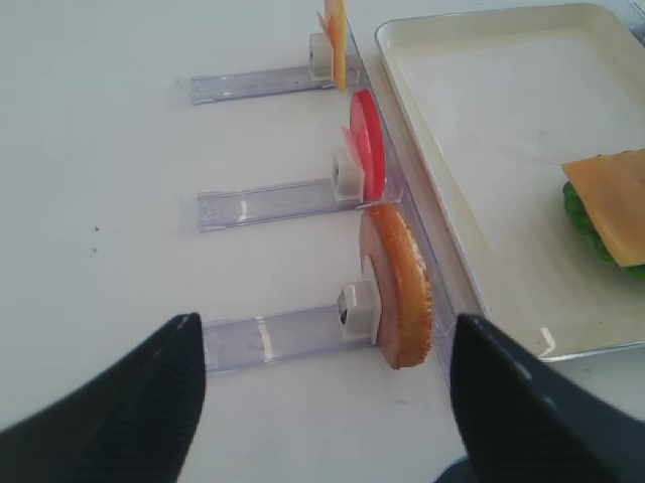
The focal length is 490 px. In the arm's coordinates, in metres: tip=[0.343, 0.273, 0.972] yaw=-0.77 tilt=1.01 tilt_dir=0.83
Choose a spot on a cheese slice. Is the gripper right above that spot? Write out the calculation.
Cheese slice: pixel (335, 41)
Going straight down, the gripper lands at: (340, 480)
Error right in the picture ≈ 0.007 m
Error up in the picture ≈ 0.343 m
Picture right, in the arm's axes = (cos(yaw), sin(yaw)) = (cos(-0.77), sin(-0.77)) = (0.718, -0.696)
Picture up, in the arm's axes = (-sin(yaw), cos(yaw)) = (0.696, 0.718)
Move = error right × picture right + error up × picture up = 0.007 × (0.718, -0.696) + 0.343 × (0.696, 0.718) = (0.244, 0.241) m
Target = tip + move = (0.343, 0.273) + (0.244, 0.241) = (0.587, 0.514) m
Distance to move = √(0.244² + 0.241²) = 0.343 m
Lined up (within 0.02 m)? 0.343 ≥ 0.02, so no
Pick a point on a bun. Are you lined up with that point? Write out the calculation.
Bun: pixel (398, 287)
Going straight down, the gripper lands at: (340, 480)
Error right in the picture ≈ 0.034 m
Error up in the picture ≈ 0.074 m
Picture right, in the arm's axes = (cos(yaw), sin(yaw)) = (cos(-0.77), sin(-0.77)) = (0.718, -0.696)
Picture up, in the arm's axes = (-sin(yaw), cos(yaw)) = (0.696, 0.718)
Move = error right × picture right + error up × picture up = 0.034 × (0.718, -0.696) + 0.074 × (0.696, 0.718) = (0.076, 0.029) m
Target = tip + move = (0.343, 0.273) + (0.076, 0.029) = (0.419, 0.302) m
Distance to move = √(0.076² + 0.029²) = 0.081 m
Lined up (within 0.02 m)? 0.081 ≥ 0.02, so no
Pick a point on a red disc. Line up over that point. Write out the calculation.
Red disc: pixel (368, 157)
Going straight down, the gripper lands at: (340, 480)
Error right in the picture ≈ 0.028 m
Error up in the picture ≈ 0.201 m
Picture right, in the arm's axes = (cos(yaw), sin(yaw)) = (cos(-0.77), sin(-0.77)) = (0.718, -0.696)
Picture up, in the arm's axes = (-sin(yaw), cos(yaw)) = (0.696, 0.718)
Move = error right × picture right + error up × picture up = 0.028 × (0.718, -0.696) + 0.201 × (0.696, 0.718) = (0.160, 0.125) m
Target = tip + move = (0.343, 0.273) + (0.160, 0.125) = (0.503, 0.398) m
Distance to move = √(0.160² + 0.125²) = 0.203 m
Lined up to begin with (within 0.02 m)? 0.203 ≥ 0.02, so no
